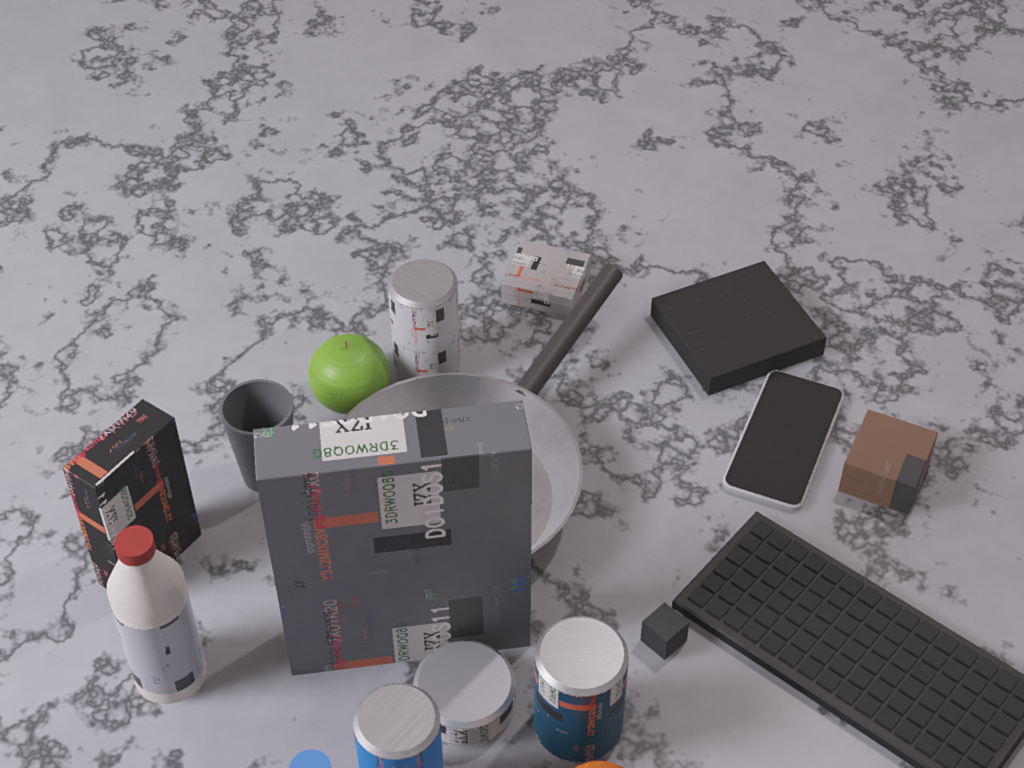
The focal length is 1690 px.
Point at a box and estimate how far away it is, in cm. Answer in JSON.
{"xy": [133, 487], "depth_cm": 141.5}
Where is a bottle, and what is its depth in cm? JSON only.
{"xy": [155, 619], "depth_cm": 133.2}
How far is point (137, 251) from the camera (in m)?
1.796
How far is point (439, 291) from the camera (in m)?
1.580
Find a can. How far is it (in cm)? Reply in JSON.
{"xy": [424, 319], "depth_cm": 158.2}
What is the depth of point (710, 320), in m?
1.687
